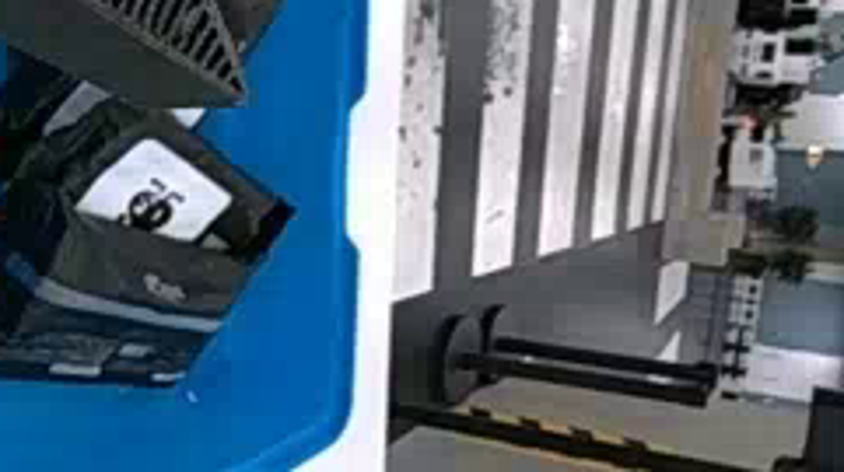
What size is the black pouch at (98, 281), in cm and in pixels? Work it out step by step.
Physical size ≈ 12.2 cm
Edges: (39, 374), (192, 135)
Size in the image = √((192 - 39)² + (374 - 135)²) = 284 px
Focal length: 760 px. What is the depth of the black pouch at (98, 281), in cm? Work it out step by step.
Depth = focal length × physical size / size in the image = 760 × 12.2 / 284 = 32.6 cm
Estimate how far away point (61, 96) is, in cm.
30.6
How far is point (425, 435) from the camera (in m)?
2.581
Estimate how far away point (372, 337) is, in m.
0.623
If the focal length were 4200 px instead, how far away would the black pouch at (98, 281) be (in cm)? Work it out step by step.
Depth = focal length × physical size / size in the image = 4200 × 12.2 / 284 = 180.4 cm
